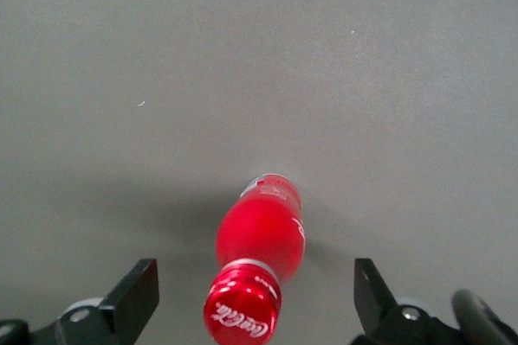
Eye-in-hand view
Question: If the end effector should aim straight at the bottle at (259, 236), what in-plane move is needed in cm?
Answer: 0.4 cm to the right, 1.6 cm up

